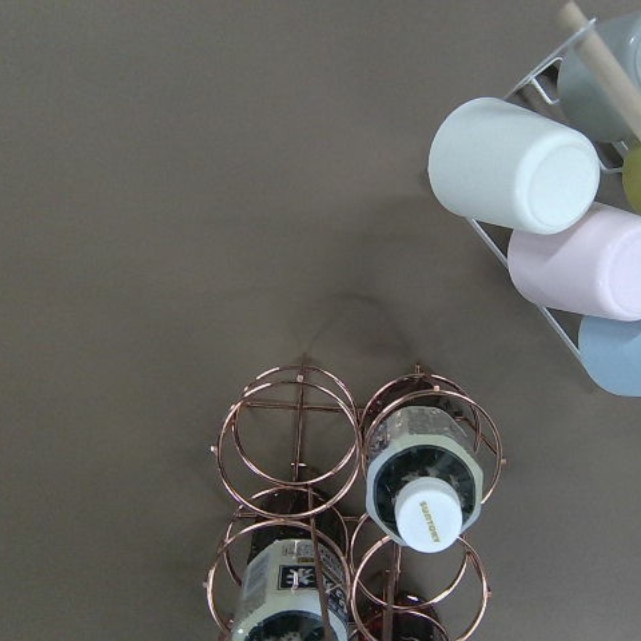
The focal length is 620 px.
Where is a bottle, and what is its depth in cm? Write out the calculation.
Pixel: (425, 473)
Edge pixels: (368, 477), (483, 481)
Apparent size = √((483 - 368)² + (481 - 477)²) = 115 px
Actual size ≈ 6.4 cm
Distance = focal length · actual size / apparent size = 620 · 6.4 / 115 = 34.5 cm
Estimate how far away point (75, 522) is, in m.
0.477
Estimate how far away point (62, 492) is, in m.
0.475
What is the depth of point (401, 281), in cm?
49.0
